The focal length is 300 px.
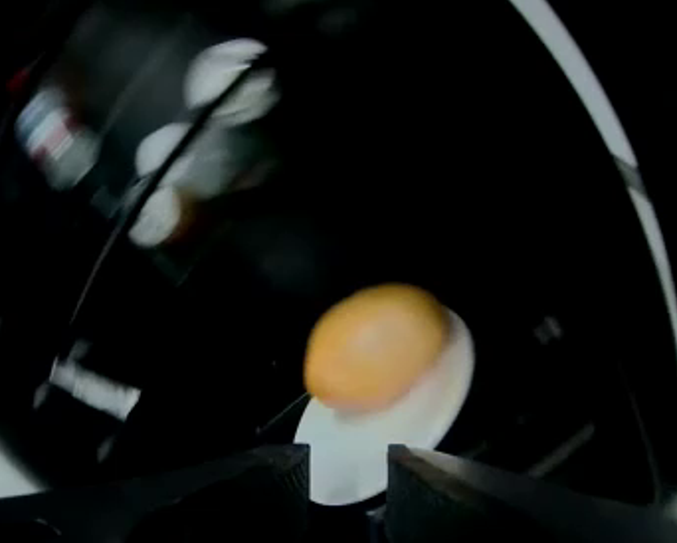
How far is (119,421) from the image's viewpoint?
7.95 inches

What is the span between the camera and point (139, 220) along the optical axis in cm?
23.9

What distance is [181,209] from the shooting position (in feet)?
0.79

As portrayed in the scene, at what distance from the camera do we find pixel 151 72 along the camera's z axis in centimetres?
33.8

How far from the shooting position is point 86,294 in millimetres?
166

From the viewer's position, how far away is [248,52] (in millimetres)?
176

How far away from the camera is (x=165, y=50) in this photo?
32.9cm

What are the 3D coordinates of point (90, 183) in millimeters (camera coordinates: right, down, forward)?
(-362, -135, 364)

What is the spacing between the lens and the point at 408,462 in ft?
0.26

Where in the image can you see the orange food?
(383, 345)

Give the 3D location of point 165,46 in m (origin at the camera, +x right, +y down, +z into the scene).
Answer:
(-0.233, -0.307, 0.327)
